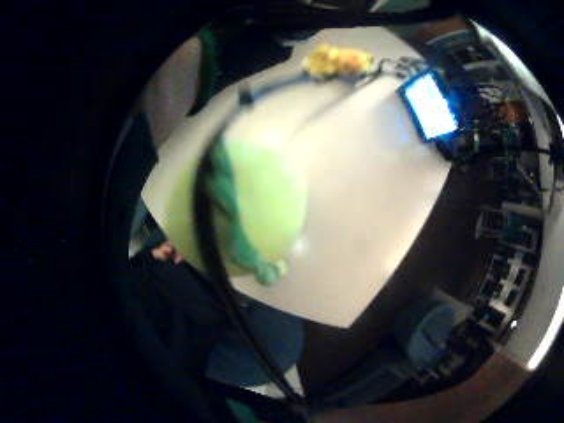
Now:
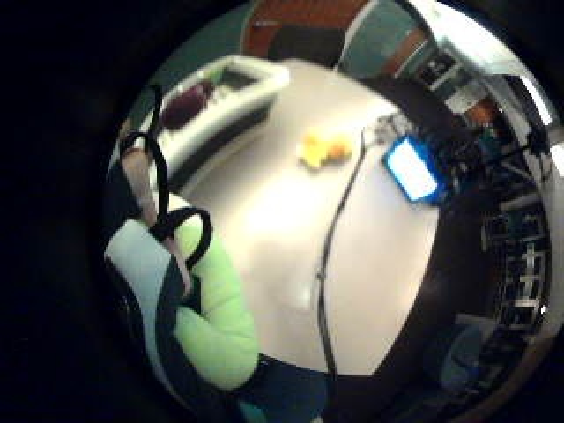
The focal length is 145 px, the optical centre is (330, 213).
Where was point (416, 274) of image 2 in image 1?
[414, 224]
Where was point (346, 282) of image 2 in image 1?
[331, 208]
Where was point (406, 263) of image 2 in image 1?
[405, 207]
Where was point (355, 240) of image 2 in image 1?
[350, 160]
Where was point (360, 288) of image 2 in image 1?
[347, 219]
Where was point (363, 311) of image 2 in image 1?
[347, 249]
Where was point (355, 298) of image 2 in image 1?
[339, 231]
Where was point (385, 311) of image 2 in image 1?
[371, 256]
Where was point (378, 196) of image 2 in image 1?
[386, 122]
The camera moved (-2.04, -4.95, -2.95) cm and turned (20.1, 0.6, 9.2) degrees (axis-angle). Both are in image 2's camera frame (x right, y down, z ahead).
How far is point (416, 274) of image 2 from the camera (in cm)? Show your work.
In image 1: (414, 224)
Lens distortion: too large to triangulate
Depth ≈ 24.0 cm
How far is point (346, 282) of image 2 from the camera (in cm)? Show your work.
In image 1: (331, 208)
Lens distortion: too large to triangulate
Depth ≈ 20.3 cm
